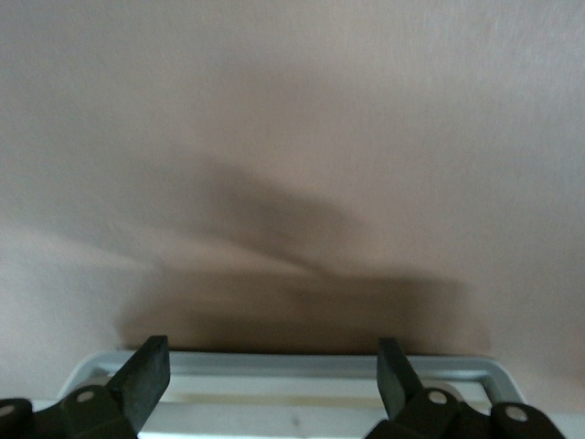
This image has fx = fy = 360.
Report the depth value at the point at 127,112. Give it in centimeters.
16.4 cm
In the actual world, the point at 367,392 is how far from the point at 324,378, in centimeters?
2.9 cm
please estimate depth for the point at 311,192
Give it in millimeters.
180 mm
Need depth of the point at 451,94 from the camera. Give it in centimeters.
15.0 cm
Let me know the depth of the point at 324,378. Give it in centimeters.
23.1 cm
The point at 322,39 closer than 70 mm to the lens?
No
